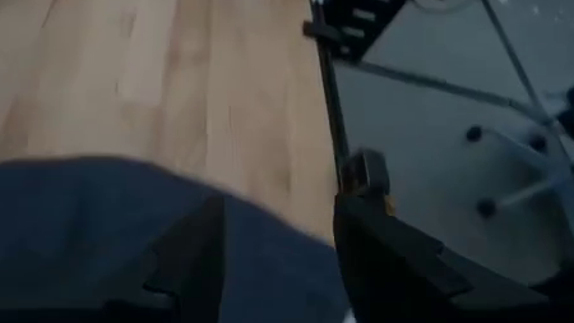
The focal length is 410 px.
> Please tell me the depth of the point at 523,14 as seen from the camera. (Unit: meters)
Approximately 2.8 metres
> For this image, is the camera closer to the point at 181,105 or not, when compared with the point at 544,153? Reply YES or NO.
YES
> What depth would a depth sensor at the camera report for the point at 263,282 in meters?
Approximately 0.4 metres
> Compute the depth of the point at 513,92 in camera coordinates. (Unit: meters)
Approximately 2.3 metres
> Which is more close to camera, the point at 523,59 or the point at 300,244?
The point at 300,244
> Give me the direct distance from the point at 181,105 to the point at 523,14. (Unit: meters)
Approximately 3.0 metres
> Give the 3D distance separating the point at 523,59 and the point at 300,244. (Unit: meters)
Approximately 2.6 metres
